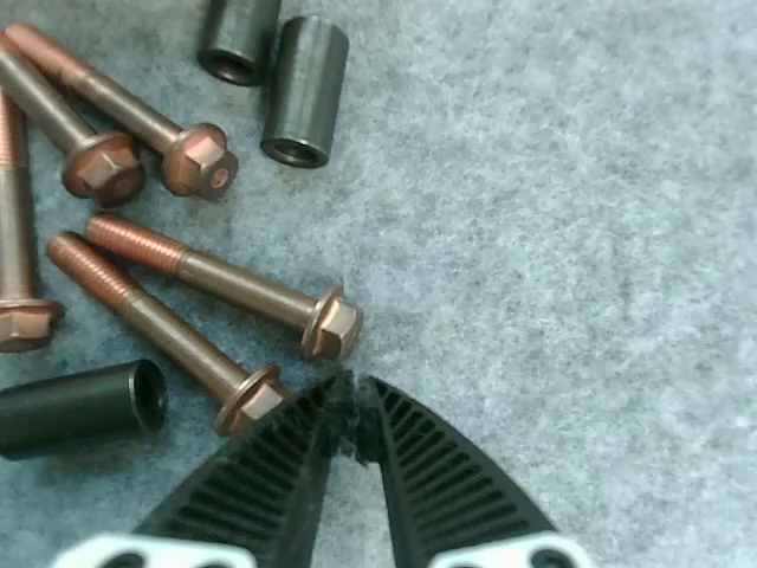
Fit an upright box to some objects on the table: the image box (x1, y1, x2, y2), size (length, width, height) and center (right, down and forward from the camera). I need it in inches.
copper flange bolt: [86, 214, 363, 361], [2.8, 0.7, 0.6], [-1.5, 0.0, 5.2] in
copper flange bolt: [6, 24, 238, 199], [2.9, 0.7, 0.6], [-2.7, -1.7, 5.5] in

